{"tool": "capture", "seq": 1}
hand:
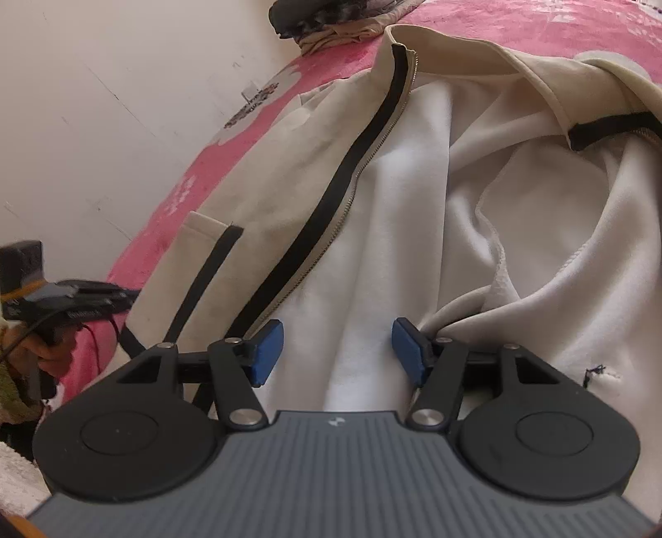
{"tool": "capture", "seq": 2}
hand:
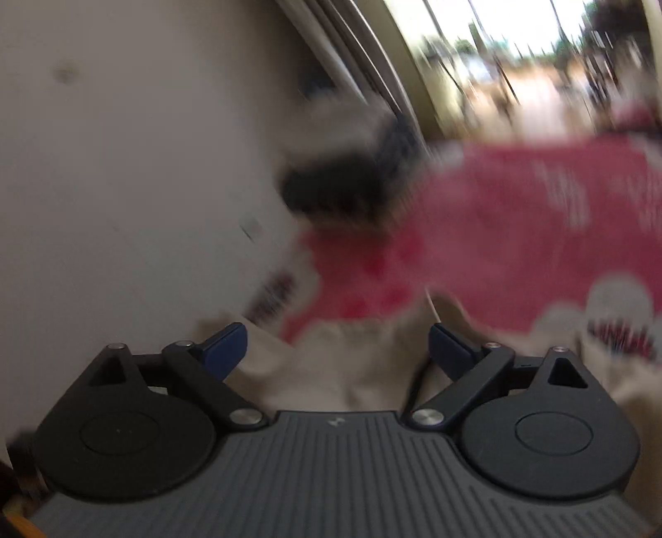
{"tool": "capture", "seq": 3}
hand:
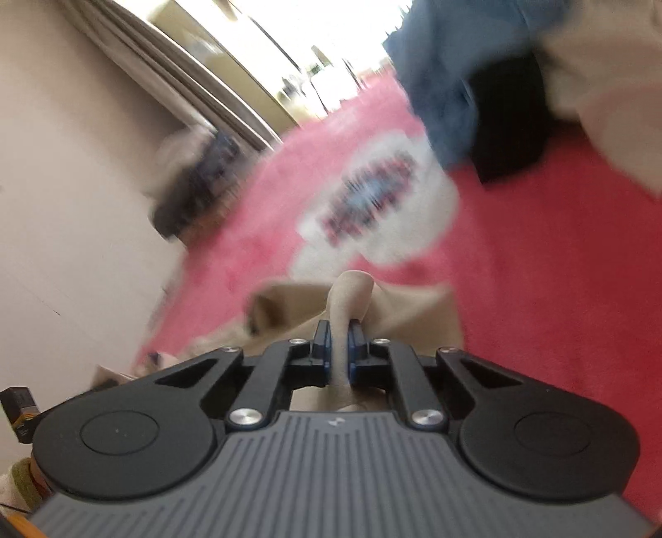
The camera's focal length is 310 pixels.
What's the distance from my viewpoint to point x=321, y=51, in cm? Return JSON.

{"value_cm": 177.2}

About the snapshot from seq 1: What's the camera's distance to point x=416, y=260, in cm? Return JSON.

{"value_cm": 12.9}

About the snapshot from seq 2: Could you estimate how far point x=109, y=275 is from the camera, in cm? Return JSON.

{"value_cm": 99.6}

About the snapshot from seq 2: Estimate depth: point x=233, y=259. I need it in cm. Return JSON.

{"value_cm": 138.2}

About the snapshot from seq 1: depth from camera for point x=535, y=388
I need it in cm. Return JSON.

{"value_cm": 5.9}

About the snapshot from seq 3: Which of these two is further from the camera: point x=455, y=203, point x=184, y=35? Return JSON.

{"value": "point x=184, y=35"}

